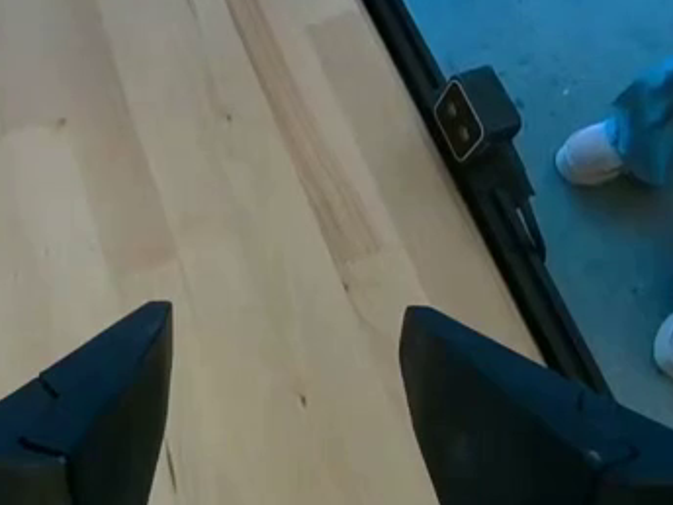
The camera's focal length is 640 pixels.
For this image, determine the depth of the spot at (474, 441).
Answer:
I'd estimate 8.5 centimetres.
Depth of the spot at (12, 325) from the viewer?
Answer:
38.6 centimetres from the camera.
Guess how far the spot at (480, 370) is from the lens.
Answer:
Depth: 8.2 centimetres.
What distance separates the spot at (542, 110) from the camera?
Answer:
The depth is 137.2 centimetres.
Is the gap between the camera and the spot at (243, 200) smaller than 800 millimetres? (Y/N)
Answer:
Y
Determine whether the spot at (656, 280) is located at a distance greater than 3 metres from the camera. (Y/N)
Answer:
N
